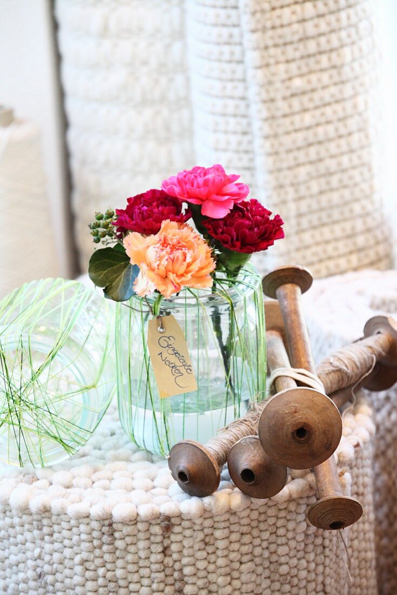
Prompt: How wide do my fingers need to spread to hold the wooden bobbin at column 302, row 357 in centimeters? Tell me briefly.
Response: About 5.6 cm, judging by the image.

Prompt: From where this photo was taken, how far away is the pink carnation at column 207, row 189 in centimeters? Tell me briefly.
Response: Close to 78.4 cm.

Prompt: Determine the length of the paper tag at column 170, row 357. In centimeters, please. Tell me briefly.
Response: close to 6.1 cm

Prompt: How wide does the hand have to open to take the orange carnation at column 170, row 259 in centimeters? Answer in a sentence.
Response: I'd estimate 6.5 cm.

Prompt: I need the width of the paper tag at column 170, row 357. In centimeters, please. Tell me briefly.
Response: Somewhere near 2.9 cm.

Prompt: what depth is the wooden bobbin at column 302, row 357 at
In centimeters, please. Answer in a sentence.
Response: Its depth is about 86.6 cm.

